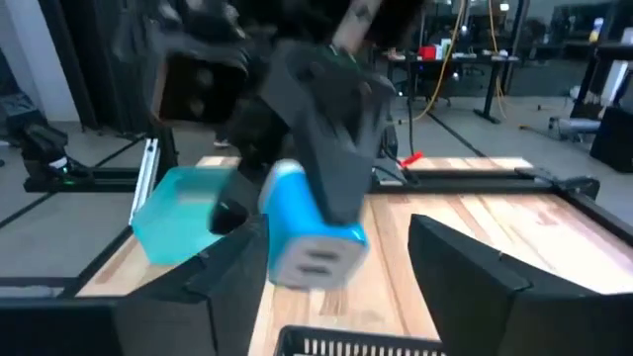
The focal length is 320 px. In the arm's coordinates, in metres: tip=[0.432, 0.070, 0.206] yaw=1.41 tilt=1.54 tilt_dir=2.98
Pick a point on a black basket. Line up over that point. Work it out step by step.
Black basket: pixel (302, 340)
Spot straight below the gripper: (346, 235)
Error right in the image ≈ -0.030 m
Error up in the image ≈ 0.102 m (measured in the arm's xy plane; from this camera angle, the point appears below the landing spot)
Image right, in the arm's axes = (cos(yaw), sin(yaw)) = (cos(1.41), sin(1.41)) = (0.160, 0.987)
Image up, in the arm's axes = (-sin(yaw), cos(yaw)) = (-0.987, 0.160)
Move = error right · image right + error up · image up = -0.030 · (0.160, 0.987) + 0.102 · (-0.987, 0.160) = (-0.105, -0.013) m
Target = tip + move = (0.432, 0.070) + (-0.105, -0.013) = (0.327, 0.057) m
Distance to move = √((-0.105)² + (-0.013)²) = 0.106 m
Lined up before moving (within 0.02 m)? 0.106 ≥ 0.02, so no
